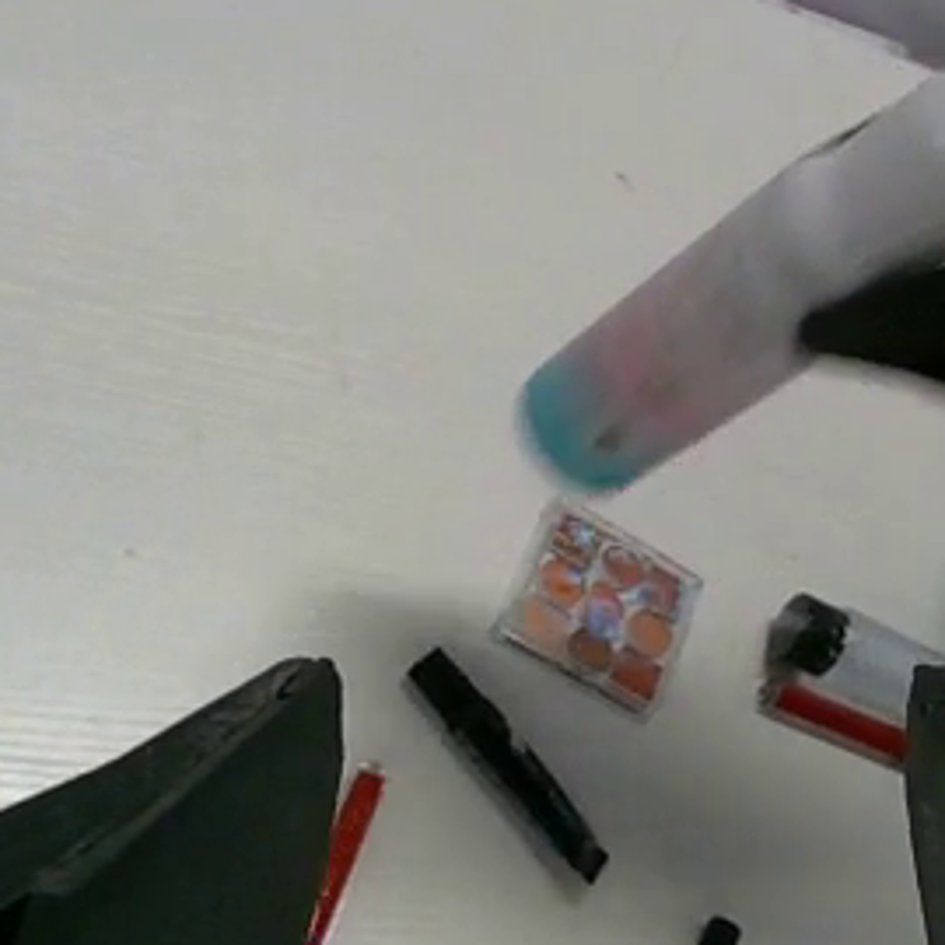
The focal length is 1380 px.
Prompt: What 3D move in camera directions (left/right, up/down, forward/back) takes the palette at pixel (603,607) to the position of the black squeeze tube at pixel (470,715)? Answer in m.
Response: left 0.043 m, down 0.034 m, back 0.061 m

Prompt: Is the palette too wide to grasp if the fingers open to 0.04 m? Reply YES or NO.
Response: YES

